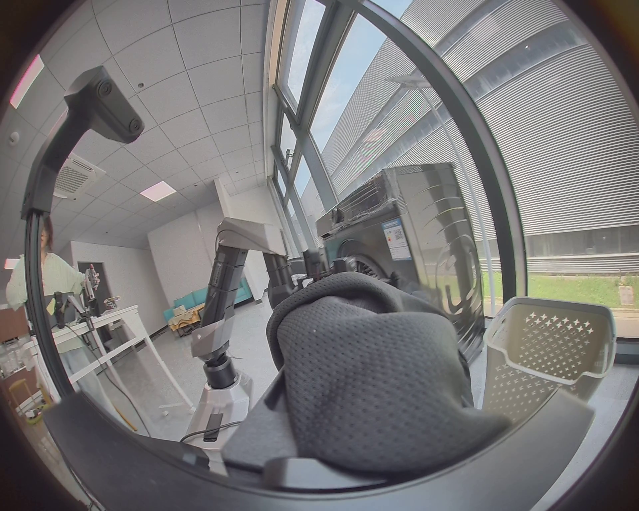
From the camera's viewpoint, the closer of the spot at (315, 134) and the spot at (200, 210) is the spot at (315, 134).
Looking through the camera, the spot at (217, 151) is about 8.6 feet away.
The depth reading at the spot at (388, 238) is 1.5 feet.
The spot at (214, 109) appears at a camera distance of 5.6 feet.
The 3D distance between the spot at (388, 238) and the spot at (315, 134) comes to 6.0 feet.
